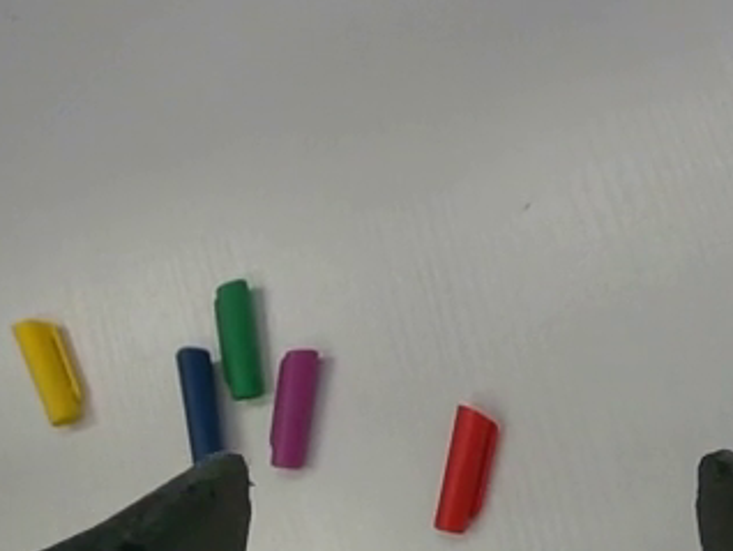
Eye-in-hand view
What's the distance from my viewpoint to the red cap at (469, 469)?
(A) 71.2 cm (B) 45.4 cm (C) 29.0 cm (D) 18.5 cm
(C) 29.0 cm
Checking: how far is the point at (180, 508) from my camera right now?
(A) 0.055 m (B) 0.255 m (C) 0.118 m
(C) 0.118 m
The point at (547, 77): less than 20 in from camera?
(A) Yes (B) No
(A) Yes
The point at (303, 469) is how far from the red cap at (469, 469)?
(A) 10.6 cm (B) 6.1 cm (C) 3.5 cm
(B) 6.1 cm
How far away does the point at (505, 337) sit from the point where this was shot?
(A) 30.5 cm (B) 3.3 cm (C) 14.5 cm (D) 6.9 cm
(A) 30.5 cm
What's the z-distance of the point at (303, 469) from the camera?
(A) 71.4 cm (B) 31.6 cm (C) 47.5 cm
(B) 31.6 cm
